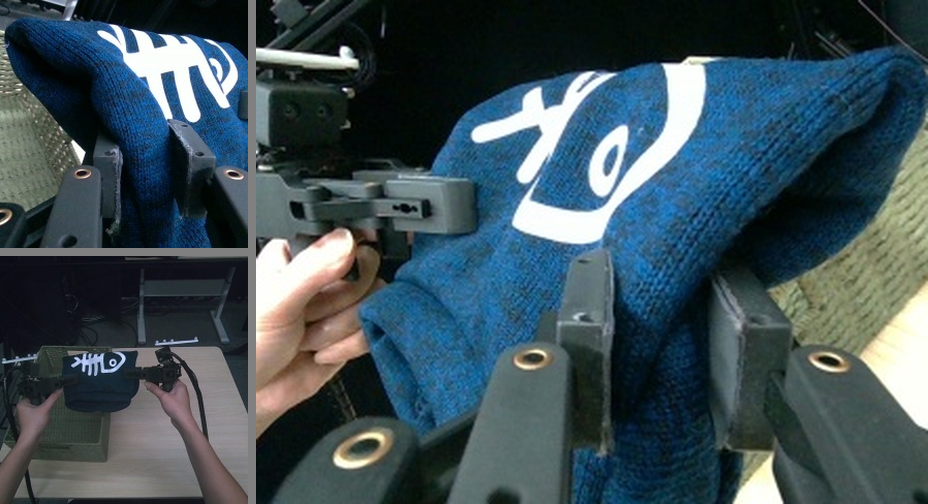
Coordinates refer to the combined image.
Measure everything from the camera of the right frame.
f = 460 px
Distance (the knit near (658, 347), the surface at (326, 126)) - 247 mm
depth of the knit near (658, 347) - 82 mm
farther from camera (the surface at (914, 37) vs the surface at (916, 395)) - the surface at (914, 37)
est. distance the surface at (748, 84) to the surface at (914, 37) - 1419 mm
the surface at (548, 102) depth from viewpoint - 184 mm
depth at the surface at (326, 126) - 253 mm
